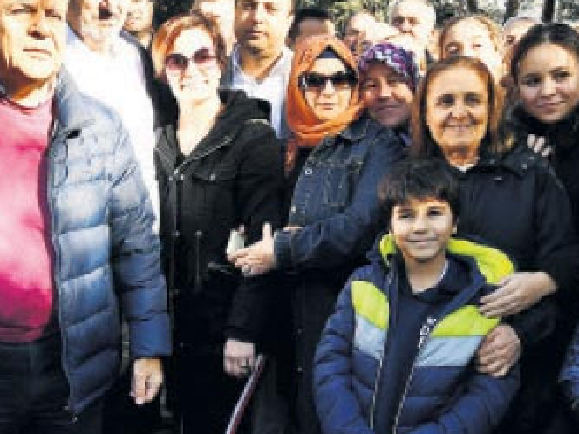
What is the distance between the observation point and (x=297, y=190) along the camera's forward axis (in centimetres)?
330

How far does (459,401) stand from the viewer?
272 cm

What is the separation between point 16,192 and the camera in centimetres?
261

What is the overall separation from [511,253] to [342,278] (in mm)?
666

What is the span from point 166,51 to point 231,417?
161 cm

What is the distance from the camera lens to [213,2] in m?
5.64

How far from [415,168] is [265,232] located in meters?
0.72

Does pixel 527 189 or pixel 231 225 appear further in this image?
pixel 231 225

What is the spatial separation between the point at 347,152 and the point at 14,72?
51.4 inches

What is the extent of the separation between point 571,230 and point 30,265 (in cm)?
182

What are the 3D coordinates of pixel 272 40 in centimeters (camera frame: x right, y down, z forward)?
(-9, -99, 462)

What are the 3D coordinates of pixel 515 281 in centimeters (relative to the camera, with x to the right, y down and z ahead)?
(72, 21, 276)

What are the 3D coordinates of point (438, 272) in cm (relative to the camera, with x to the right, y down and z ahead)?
(50, 19, 286)

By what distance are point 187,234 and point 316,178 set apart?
60cm

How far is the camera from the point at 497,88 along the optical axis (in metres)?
3.08

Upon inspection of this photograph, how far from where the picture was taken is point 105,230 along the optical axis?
9.19 ft

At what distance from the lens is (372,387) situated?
2.78 meters

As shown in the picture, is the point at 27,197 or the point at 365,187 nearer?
the point at 27,197

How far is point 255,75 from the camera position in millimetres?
4662

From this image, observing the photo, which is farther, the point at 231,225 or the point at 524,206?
the point at 231,225

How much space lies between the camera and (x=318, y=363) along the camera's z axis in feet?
9.49
